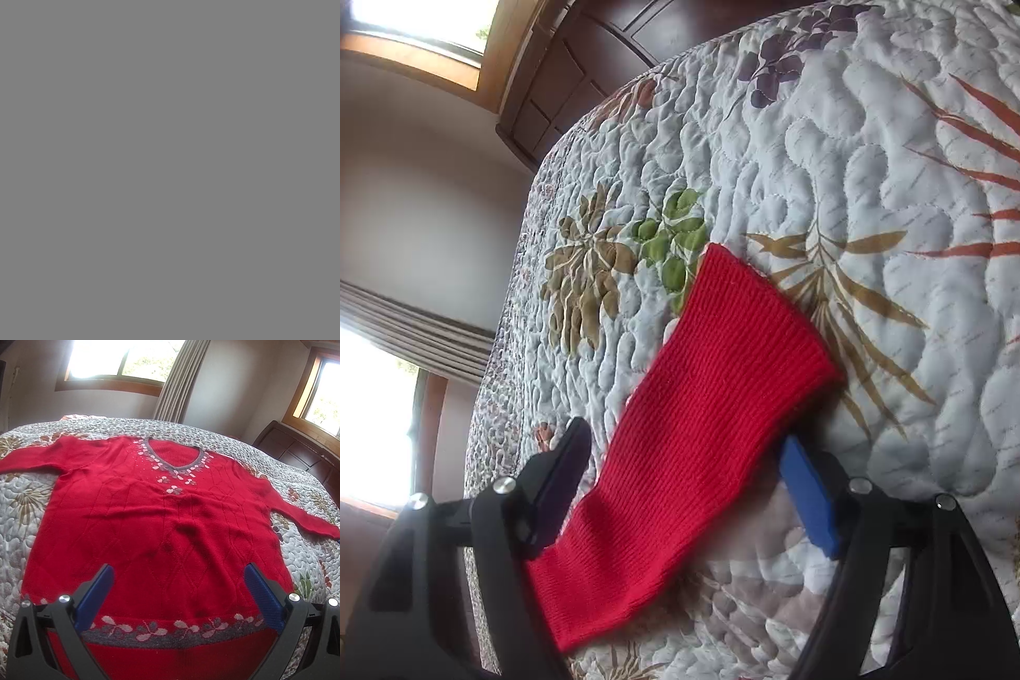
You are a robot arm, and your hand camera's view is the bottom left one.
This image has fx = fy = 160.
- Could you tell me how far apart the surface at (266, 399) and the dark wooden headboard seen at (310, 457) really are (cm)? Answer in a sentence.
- Measured point to point, the surface at (266, 399) and the dark wooden headboard seen at (310, 457) are 118.8 cm apart.
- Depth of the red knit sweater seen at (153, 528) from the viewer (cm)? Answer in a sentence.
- The red knit sweater seen at (153, 528) sits 21.6 cm from the camera.
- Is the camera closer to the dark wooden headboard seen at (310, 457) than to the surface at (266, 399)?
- Yes.
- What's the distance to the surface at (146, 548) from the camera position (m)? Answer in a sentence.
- The estimated depth of the surface at (146, 548) from the camera is 0.195 m.
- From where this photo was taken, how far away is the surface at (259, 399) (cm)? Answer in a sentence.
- The z-distance from the camera to the surface at (259, 399) is 157.7 cm.
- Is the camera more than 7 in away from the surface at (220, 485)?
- Yes.
